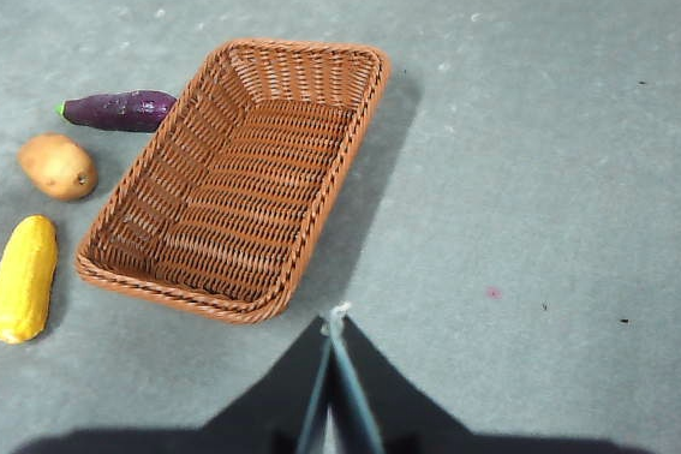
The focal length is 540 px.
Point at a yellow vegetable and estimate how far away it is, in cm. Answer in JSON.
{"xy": [24, 278], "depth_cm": 47.2}
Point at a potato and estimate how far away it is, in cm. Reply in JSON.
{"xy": [58, 166], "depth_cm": 52.2}
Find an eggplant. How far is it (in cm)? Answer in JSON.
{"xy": [121, 109], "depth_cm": 57.9}
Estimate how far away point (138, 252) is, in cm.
47.4
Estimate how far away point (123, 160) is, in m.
0.584
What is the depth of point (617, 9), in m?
0.559
